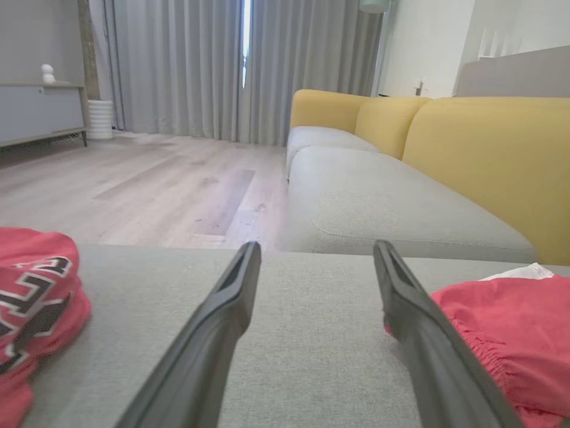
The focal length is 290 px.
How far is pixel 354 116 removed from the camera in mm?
2646

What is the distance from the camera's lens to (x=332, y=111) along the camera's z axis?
267.4cm

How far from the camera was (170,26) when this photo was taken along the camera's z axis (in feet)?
10.63

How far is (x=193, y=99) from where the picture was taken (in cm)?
348.5

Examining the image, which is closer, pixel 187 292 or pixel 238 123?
pixel 187 292

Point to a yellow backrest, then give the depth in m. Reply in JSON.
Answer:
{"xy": [529, 166], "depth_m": 0.704}

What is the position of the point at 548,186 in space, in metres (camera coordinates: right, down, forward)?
(0.645, -0.070, 0.636)

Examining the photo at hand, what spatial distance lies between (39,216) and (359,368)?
1.59 metres

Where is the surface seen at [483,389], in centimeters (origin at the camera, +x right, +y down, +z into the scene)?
(3.9, 3.5, 5.1)

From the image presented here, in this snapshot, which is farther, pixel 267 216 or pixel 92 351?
pixel 267 216

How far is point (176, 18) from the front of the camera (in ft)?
10.55

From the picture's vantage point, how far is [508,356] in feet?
0.60

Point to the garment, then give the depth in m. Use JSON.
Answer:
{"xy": [553, 344], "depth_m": 0.212}

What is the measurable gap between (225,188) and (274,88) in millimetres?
2000

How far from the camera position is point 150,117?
139.85 inches

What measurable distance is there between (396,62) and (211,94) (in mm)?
2050

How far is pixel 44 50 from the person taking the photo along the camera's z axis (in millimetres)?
2488

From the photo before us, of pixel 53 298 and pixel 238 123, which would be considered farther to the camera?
pixel 238 123

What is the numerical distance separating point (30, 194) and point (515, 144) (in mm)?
2095
